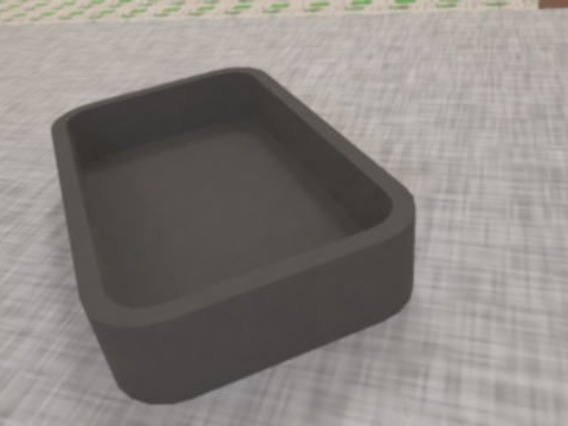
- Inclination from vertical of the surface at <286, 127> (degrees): 0
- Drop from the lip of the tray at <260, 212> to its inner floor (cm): 3
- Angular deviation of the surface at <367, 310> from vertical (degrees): 0
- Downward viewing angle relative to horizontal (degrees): 35
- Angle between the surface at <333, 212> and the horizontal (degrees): 0
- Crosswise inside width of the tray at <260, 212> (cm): 12
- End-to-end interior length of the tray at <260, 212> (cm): 19
